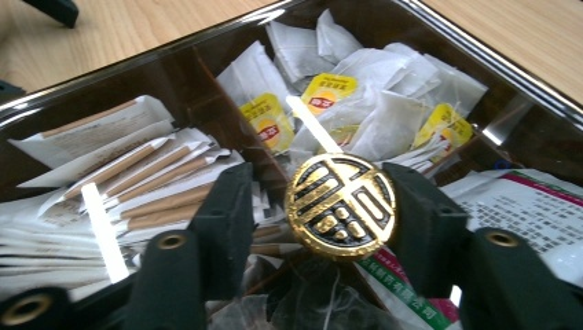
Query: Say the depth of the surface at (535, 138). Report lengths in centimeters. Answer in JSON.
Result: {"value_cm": 15.1}
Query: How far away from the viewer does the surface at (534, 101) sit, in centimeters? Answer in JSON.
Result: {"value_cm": 14.4}
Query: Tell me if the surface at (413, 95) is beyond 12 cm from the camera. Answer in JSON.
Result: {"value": true}
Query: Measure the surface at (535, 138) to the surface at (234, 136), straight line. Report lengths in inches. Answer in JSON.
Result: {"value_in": 6.1}
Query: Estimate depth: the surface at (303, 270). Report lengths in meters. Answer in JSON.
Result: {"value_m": 0.108}
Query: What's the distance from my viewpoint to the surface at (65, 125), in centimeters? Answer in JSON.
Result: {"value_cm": 14.0}
